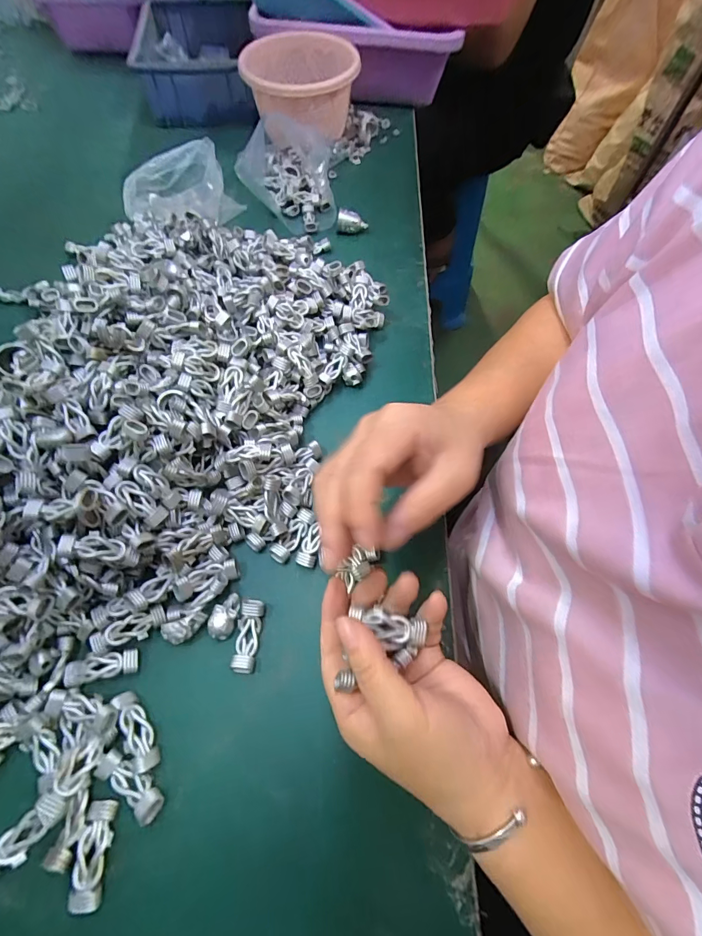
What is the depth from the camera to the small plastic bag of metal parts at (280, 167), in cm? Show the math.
Opposite edges: (289, 117), (289, 230)
True span across the line of sight ≈ 13.3 cm
Span in the image = 230 - 117 = 113 px
Focal length ≈ 400 px
Depth = focal length × true span / span in the image = 400 × 13.3 / 113 = 47.1 cm
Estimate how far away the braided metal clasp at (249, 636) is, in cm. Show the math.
Opposite edges: (254, 599), (241, 674)
True span across the line of sight ≈ 5.3 cm
Span in the image = √((254 - 241)² + (674 - 599)²) = 76 px
Depth = focal length × true span / span in the image = 400 × 5.3 / 76 = 27.9 cm
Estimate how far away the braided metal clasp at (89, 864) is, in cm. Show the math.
Opposite edges: (102, 800), (80, 915)
True span across the line of sight ≈ 6.5 cm
Span in the image = √((102 - 80)² + (915 - 800)²) = 117 px
Depth = focal length × true span / span in the image = 400 × 6.5 / 117 = 22.2 cm
